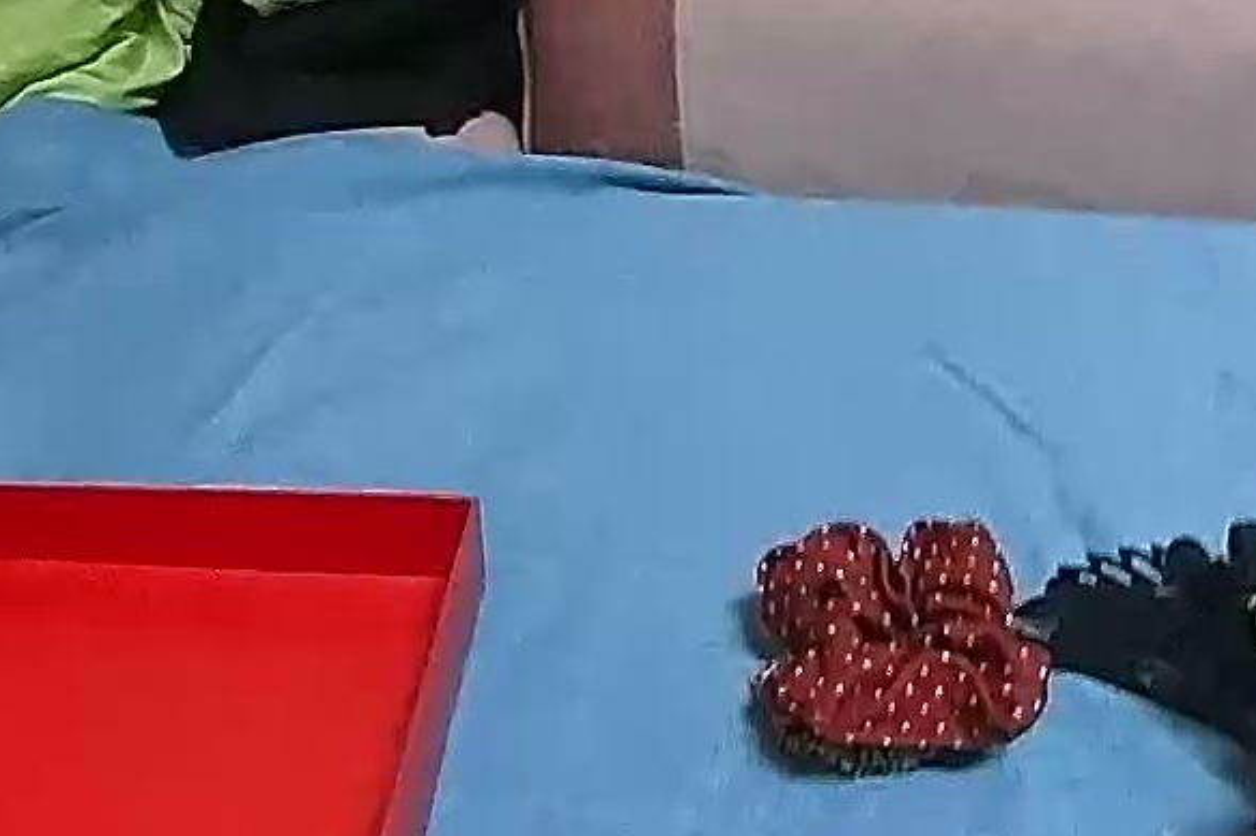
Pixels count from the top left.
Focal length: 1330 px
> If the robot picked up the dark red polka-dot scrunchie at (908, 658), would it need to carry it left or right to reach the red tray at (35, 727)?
left
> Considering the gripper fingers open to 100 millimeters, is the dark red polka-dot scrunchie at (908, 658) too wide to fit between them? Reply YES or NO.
NO.
